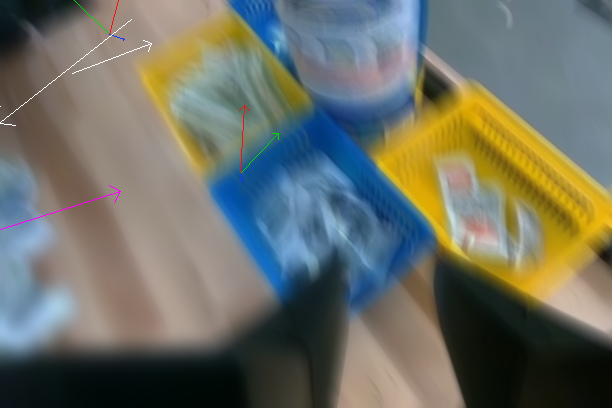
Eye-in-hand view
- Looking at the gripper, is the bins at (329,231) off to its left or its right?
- left
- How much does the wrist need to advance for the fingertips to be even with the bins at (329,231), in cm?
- roughly 15.2 cm
